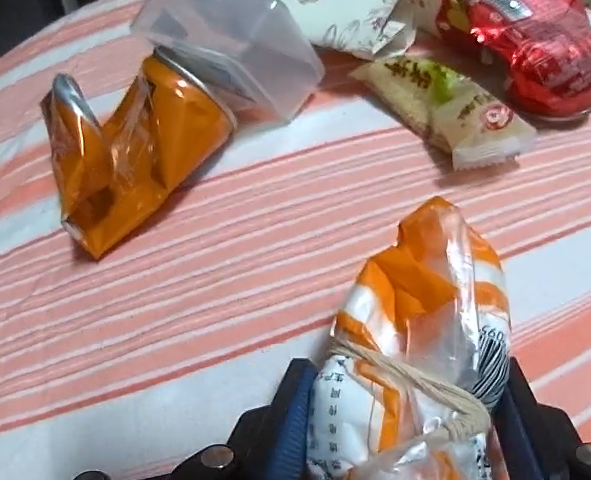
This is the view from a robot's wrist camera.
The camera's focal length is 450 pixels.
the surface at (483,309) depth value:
101mm
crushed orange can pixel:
(135,151)
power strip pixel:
power strip not found
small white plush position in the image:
not in the image
